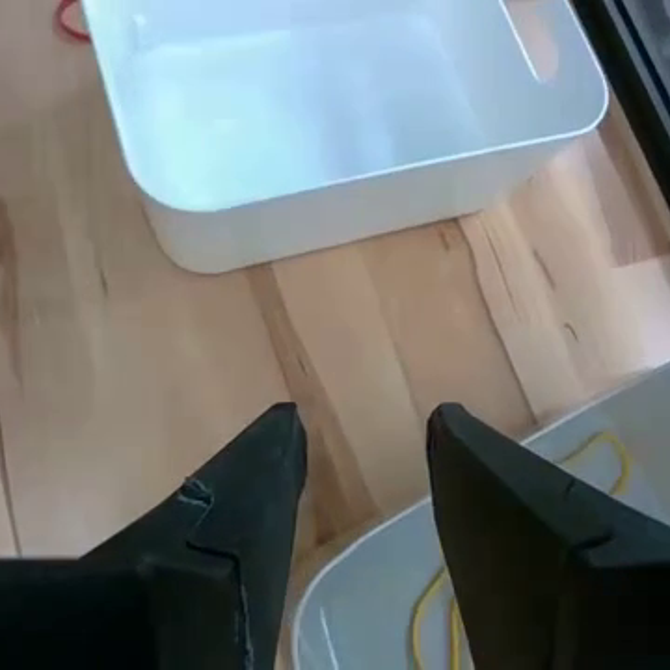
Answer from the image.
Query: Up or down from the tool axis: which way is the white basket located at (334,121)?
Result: up
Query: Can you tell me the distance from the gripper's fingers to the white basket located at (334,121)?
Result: 24 centimetres
